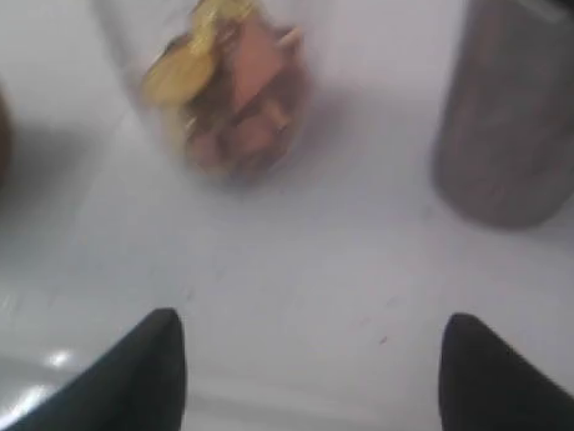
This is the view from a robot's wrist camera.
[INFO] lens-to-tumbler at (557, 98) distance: 187 millimetres
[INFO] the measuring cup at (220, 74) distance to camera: 230 millimetres
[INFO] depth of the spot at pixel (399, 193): 279 millimetres
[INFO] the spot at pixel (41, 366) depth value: 250 millimetres
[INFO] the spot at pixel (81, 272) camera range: 272 millimetres
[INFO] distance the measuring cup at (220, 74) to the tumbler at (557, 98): 117 millimetres
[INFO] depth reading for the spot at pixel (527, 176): 233 millimetres
